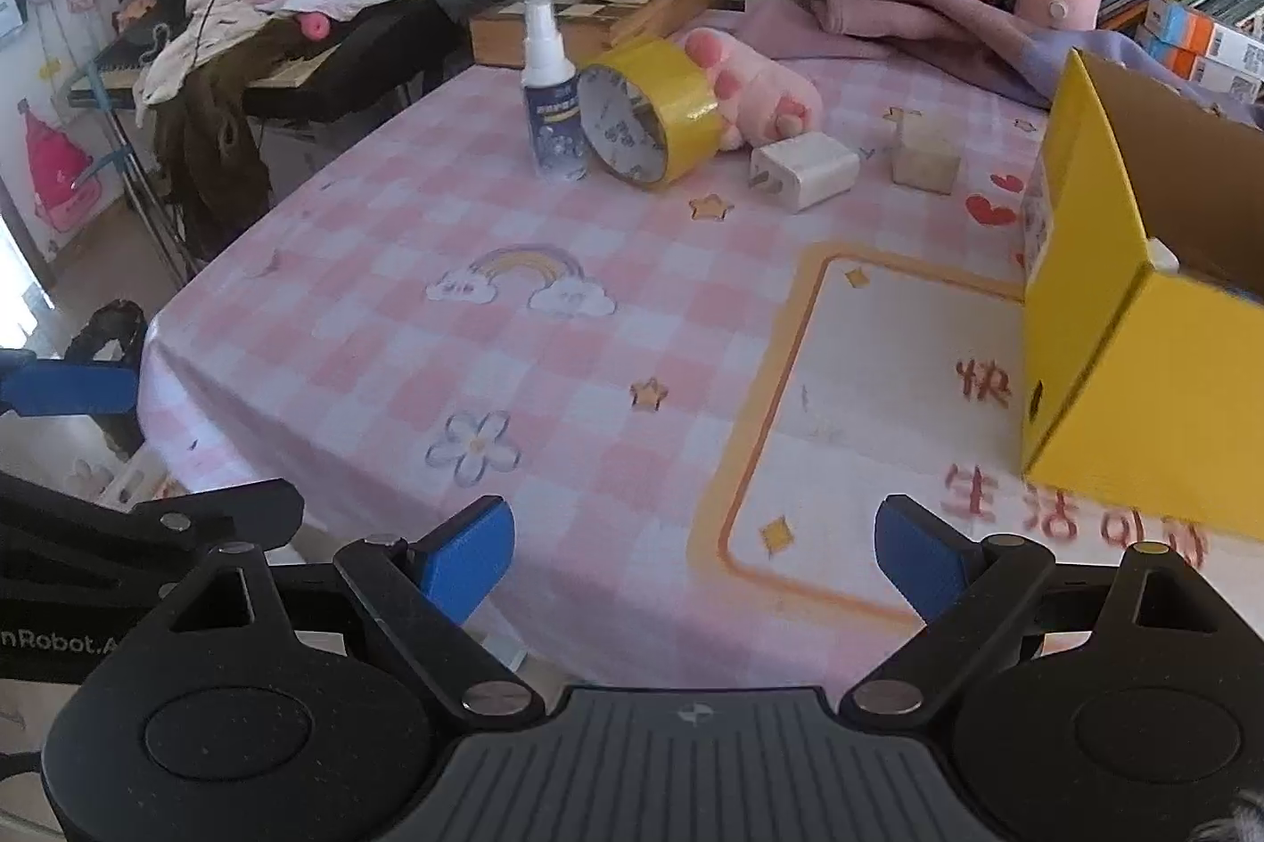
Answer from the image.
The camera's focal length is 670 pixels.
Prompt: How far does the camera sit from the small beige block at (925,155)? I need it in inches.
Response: approximately 15.1 inches

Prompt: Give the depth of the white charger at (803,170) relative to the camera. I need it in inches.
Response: approximately 14.3 inches

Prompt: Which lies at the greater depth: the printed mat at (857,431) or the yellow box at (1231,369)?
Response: the printed mat

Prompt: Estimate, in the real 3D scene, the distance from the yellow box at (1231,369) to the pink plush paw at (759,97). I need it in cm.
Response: approximately 30.0 centimetres

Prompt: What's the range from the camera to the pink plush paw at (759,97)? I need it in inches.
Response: approximately 15.1 inches

